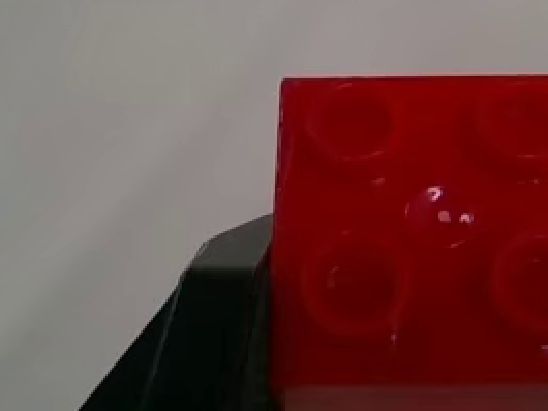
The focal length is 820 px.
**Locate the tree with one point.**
I can't spot any tree.

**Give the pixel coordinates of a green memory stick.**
I don't see any green memory stick in this image.

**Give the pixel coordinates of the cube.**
(447, 257)

